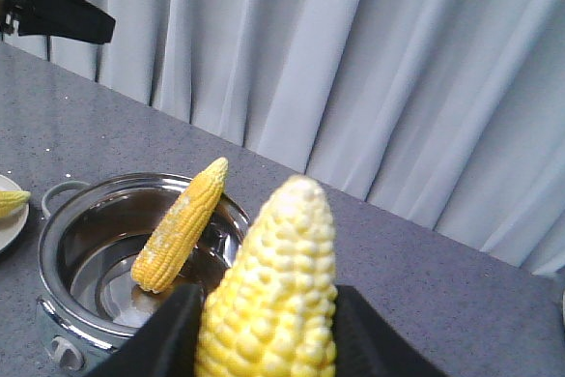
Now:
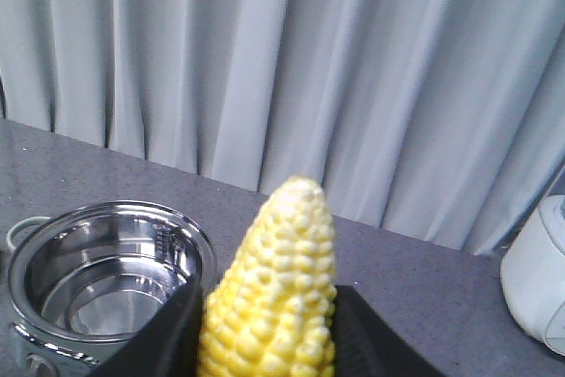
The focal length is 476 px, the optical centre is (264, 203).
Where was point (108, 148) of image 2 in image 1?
[152, 107]
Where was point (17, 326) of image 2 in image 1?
[45, 302]
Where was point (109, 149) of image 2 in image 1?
[153, 108]
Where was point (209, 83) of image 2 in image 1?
[269, 51]
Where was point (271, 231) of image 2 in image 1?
moved
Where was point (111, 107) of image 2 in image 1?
[161, 64]
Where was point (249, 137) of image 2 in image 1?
[305, 115]
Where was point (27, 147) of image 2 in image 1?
[70, 96]
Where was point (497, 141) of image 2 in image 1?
out of view
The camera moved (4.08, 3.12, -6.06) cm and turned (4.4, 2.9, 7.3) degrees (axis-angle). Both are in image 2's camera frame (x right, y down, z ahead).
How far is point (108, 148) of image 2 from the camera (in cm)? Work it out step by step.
Match in image 1: (152, 107)
Lens distortion: small
With the camera's turn undone = (152, 107) rotated by (-4.4, -2.9, -7.3) degrees = (119, 160)
Disparity in y = 160 - 148 = 12 px
Pixels from centre = 160 - 203 = -43 px
Depth = (focal length · move down - pixels from centre · move ahead) / disparity = (476 · 3.12 - (-43) · (-6.06)) / 12 = (1485.12 - 260.58) / 12 = 1224.54 / 12 = 102.0 cm
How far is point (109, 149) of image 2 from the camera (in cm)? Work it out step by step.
Match in image 1: (153, 108)
Lens distortion: small
With the camera's turn undone = (153, 108) rotated by (-4.4, -2.9, -7.3) degrees = (120, 161)
Disparity in y = 161 - 149 = 12 px
Pixels from centre = 161 - 203 = -42 px
Depth = (focal length · move down - pixels from centre · move ahead) / disparity = (476 · 3.12 - (-42) · (-6.06)) / 12 = (1485.12 - 254.52) / 12 = 1230.6 / 12 = 102.5 cm
